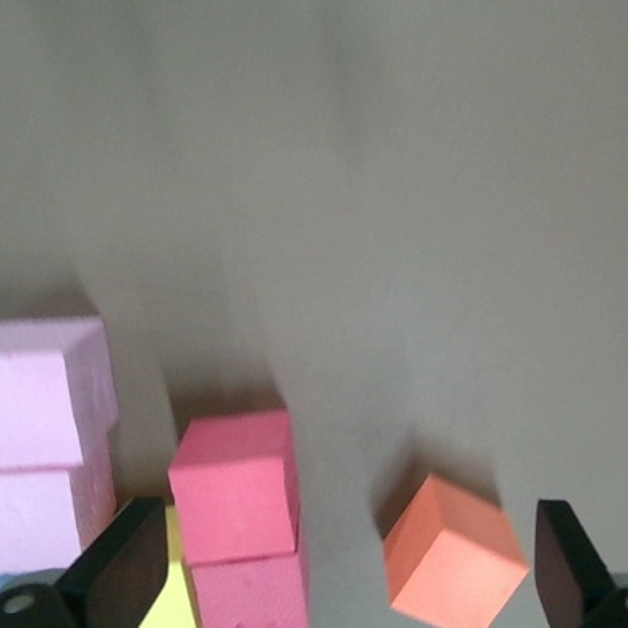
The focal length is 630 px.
The pink block at (31,392) sits 31.0 cm from the camera.
The gripper's remaining advance to be level with the pink-red foam cube at (253,602) is 16.0 cm.
The left/right gap between the gripper fingers and the pink block at (31,392) measures 16.8 cm left.
You point straight at the pink-red foam cube at (253,602) after moving 6.3 cm left and 11.5 cm down.
